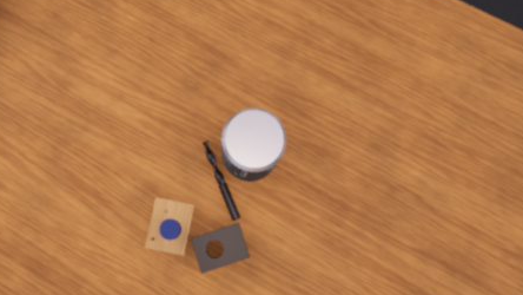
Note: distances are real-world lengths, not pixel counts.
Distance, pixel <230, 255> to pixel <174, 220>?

8.1 cm

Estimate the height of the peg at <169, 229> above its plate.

2.1 cm

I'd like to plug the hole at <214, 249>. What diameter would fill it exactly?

2.2 cm

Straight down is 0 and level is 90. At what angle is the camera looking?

11°

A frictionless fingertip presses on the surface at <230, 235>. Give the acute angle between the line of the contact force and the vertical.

0°

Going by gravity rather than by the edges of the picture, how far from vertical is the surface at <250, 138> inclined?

90°

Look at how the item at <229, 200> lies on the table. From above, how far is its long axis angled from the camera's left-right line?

66°

